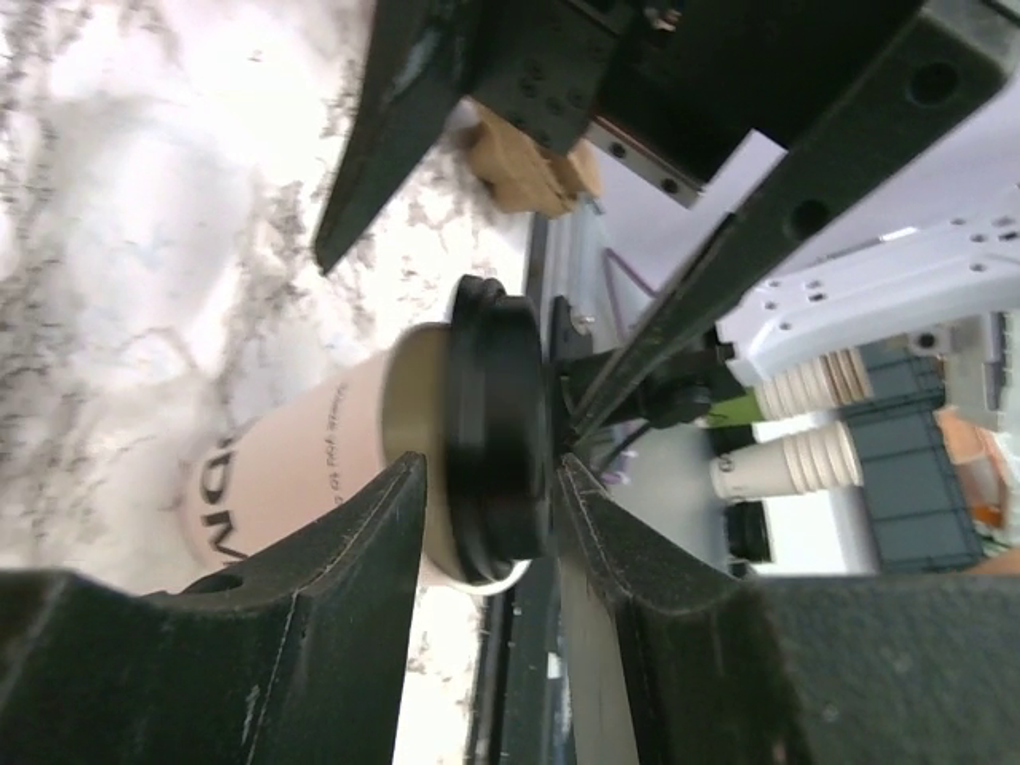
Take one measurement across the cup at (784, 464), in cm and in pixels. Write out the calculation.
True size ≈ 7.5 cm
Opposite edges: (781, 439), (789, 494)
Apparent size = sqrt((789 - 781)^2 + (494 - 439)^2) = 56 px
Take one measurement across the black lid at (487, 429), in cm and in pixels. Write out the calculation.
True size ≈ 2.7 cm
Opposite edges: (445, 429), (547, 429)
Apparent size = 547 - 445 = 102 px
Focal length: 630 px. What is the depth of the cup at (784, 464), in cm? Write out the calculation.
Distance from the camera = focal length * true size / apparent size = 630 * 7.5 / 56 = 84.4 cm
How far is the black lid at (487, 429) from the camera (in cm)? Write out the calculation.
Distance from the camera = focal length * true size / apparent size = 630 * 2.7 / 102 = 16.7 cm
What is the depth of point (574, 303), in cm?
61.8
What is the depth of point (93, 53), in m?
0.24
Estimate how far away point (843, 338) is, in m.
0.41
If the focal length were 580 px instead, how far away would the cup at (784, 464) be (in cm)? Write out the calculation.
Distance from the camera = focal length * true size / apparent size = 580 * 7.5 / 56 = 77.7 cm
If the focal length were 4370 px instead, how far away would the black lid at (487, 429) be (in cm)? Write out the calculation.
Distance from the camera = focal length * true size / apparent size = 4370 * 2.7 / 102 = 115.7 cm
